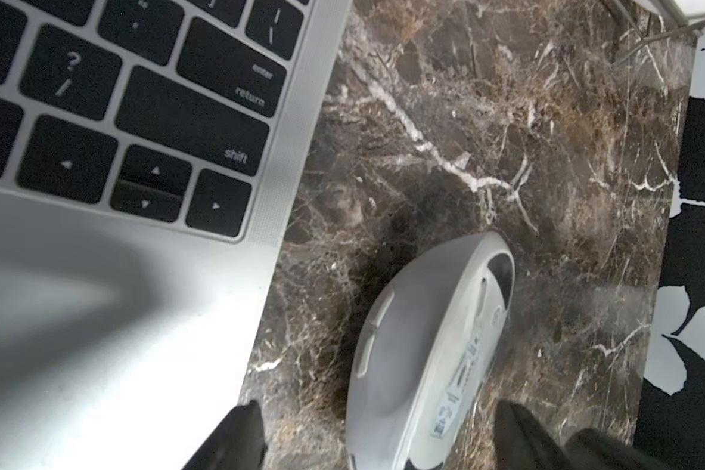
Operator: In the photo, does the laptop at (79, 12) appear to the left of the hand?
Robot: Yes.
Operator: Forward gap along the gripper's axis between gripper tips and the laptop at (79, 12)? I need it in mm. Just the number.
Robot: 40
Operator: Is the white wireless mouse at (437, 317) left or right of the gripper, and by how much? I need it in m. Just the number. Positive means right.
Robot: 0.022
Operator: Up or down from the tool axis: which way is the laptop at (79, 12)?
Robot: up
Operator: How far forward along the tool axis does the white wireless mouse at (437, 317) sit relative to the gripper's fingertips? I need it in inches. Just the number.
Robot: 1.9
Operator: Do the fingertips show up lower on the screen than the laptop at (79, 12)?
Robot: Yes.
